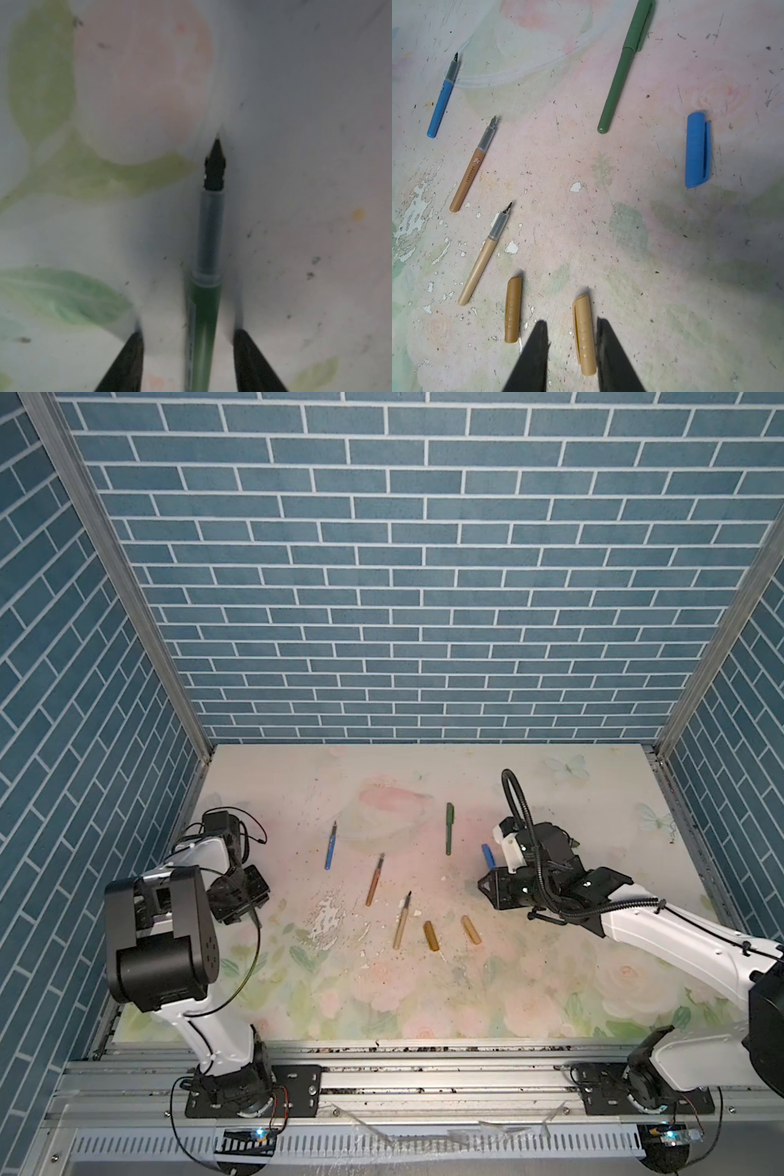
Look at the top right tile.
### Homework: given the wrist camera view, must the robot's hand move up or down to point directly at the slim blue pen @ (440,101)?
Up

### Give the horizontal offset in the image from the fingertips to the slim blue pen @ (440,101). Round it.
Left 18 cm

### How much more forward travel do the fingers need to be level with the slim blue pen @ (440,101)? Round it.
29 cm

